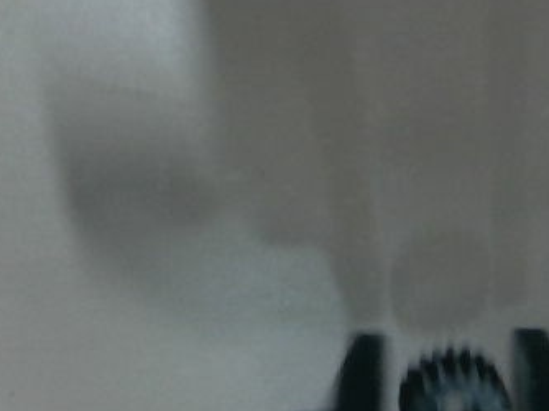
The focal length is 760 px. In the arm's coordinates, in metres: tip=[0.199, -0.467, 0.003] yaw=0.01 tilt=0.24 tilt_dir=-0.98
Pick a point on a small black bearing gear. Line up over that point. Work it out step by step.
Small black bearing gear: at (454, 403)
Spot straight below the gripper: (446, 376)
Offset right in the picture ~ 0.001 m
Offset up in the picture ~ -0.004 m
Picture right, in the arm's axes = (cos(yaw), sin(yaw)) = (cos(0.01), sin(0.01)) = (1.000, 0.010)
Picture up, in the arm's axes = (-sin(yaw), cos(yaw)) = (-0.010, 1.000)
Move = offset right * picture right + offset up * picture up = 0.001 * (1.000, 0.010) + (-0.004) * (-0.010, 1.000) = (0.001, -0.004) m
Goal = tip + move = (0.199, -0.467) + (0.001, -0.004) = (0.200, -0.471) m
Distance to move = sqrt(0.001**2 + (-0.004)**2) = 0.004 m
Lined up already (within 0.02 m)? 0.004 < 0.02, so yes
